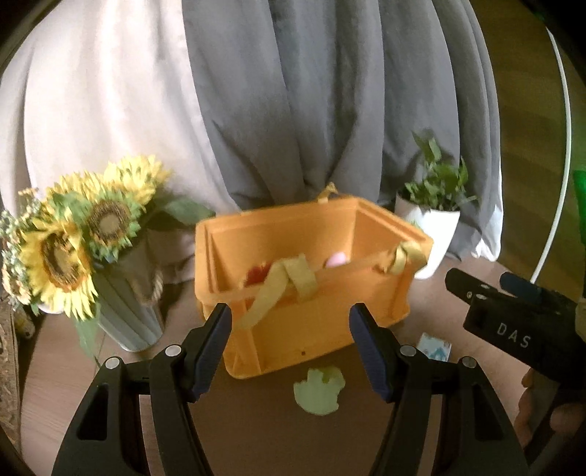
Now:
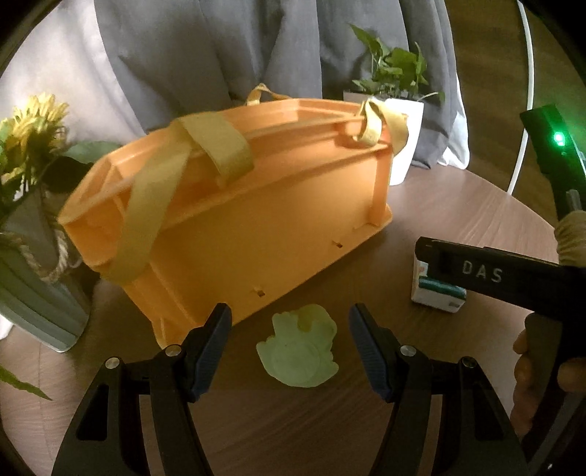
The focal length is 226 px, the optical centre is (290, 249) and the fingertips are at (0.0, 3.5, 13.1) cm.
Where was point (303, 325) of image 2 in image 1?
[325, 378]
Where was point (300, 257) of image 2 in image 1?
[334, 333]
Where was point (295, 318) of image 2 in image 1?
[321, 374]
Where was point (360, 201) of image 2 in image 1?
[384, 300]
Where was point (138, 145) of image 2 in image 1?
[229, 220]
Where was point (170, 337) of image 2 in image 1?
[236, 369]
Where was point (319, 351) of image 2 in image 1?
[331, 395]
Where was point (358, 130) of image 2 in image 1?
[388, 265]
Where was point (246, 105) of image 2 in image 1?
[317, 201]
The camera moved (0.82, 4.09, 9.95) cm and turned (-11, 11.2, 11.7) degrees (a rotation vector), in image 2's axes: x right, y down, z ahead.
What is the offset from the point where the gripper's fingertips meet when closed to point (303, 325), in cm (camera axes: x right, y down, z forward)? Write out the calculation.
In image 1: (325, 378)
Lens distortion: too large to triangulate
Depth ≈ 14.2 cm
Right of the camera ≈ 0.8 cm
Down from the camera ≈ 5.0 cm
From the fingertips = (right, down, depth) - fingertips = (0.8, 5.0, 14.2) - (0.0, 3.5, 13.1) = (0.8, 1.5, 1.1) cm
Would closing now pinch that exact spot? maybe
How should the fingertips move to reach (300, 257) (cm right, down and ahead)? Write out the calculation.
In image 1: (334, 333)
Lens distortion: too large to triangulate
Depth ≈ 20.7 cm
Right of the camera = (x - centre x) * depth / focal length = (300 - 290) * 20.7 / 226 = 0.9 cm
Down from the camera = (y - centre y) * depth / focal length = (257 - 249) * 20.7 / 226 = 0.7 cm
From the fingertips = (right, down, depth) - fingertips = (0.9, 0.7, 20.7) - (0.0, 3.5, 13.1) = (0.9, -2.8, 7.6) cm
Would closing now pinch that exact spot? no
